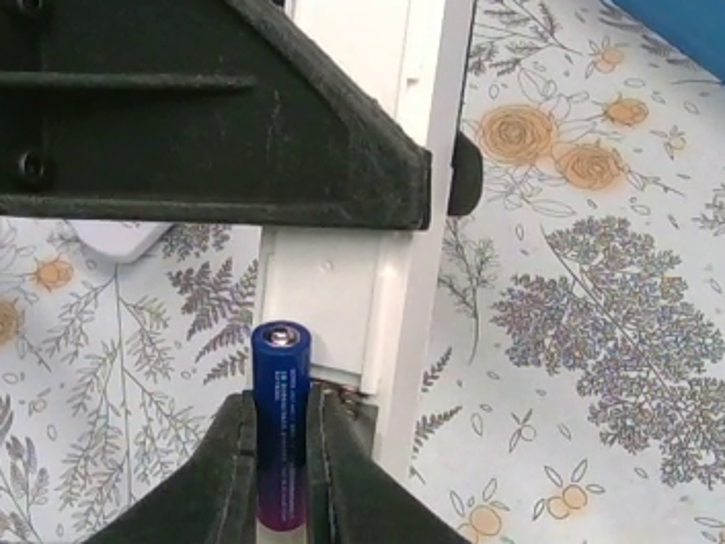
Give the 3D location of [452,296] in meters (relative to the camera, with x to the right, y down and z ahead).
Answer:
(0.041, 0.012, 0.377)

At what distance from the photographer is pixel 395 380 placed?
5.56 inches

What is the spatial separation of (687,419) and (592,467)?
44 millimetres

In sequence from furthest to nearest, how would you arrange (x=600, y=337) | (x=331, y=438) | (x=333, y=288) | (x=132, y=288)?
(x=132, y=288) > (x=600, y=337) > (x=333, y=288) > (x=331, y=438)

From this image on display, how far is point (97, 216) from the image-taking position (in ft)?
0.47

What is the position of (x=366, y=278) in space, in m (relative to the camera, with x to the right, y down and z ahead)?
(0.000, 0.001, 0.139)

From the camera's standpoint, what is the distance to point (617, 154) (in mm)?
408

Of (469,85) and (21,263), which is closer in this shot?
(21,263)

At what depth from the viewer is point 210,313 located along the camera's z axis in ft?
1.27

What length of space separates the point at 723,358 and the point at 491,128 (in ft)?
0.52

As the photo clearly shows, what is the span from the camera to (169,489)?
3.76 inches

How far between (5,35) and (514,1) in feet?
1.24

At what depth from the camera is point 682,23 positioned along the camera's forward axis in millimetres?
434

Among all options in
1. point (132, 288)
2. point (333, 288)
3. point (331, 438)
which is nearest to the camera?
point (331, 438)

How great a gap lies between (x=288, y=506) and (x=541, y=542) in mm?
207

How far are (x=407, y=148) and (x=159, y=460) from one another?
26.3 centimetres

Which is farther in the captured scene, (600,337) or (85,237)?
(85,237)

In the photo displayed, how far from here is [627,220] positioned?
1.277 feet

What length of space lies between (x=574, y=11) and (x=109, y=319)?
0.986 ft

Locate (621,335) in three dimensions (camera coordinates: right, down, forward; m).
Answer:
(0.111, 0.028, 0.360)

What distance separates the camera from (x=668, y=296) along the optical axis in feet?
1.20

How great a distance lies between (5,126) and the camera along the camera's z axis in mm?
141

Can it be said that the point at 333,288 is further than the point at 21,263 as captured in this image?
No
